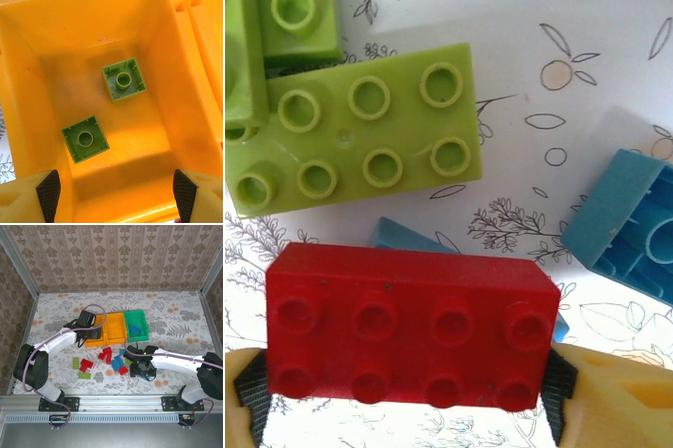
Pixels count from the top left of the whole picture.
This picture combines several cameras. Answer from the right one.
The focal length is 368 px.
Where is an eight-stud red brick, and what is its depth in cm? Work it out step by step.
Pixel: (412, 326)
Edges: (406, 402), (415, 251)
Size in pixels = √((415 - 406)² + (402 - 251)²) = 151 px
Real size ≈ 3.6 cm
Distance = focal length · real size / size in pixels = 368 · 3.6 / 151 = 8.8 cm
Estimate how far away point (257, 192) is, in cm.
9.2
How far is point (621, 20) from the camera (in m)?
0.095
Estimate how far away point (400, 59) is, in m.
0.081
